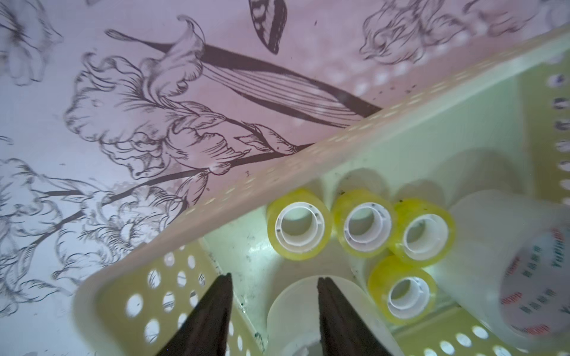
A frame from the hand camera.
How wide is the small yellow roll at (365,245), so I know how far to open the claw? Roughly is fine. approx. 4 centimetres
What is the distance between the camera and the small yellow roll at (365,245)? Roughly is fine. approx. 15 centimetres
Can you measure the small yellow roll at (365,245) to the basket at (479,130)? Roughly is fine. approx. 12 centimetres
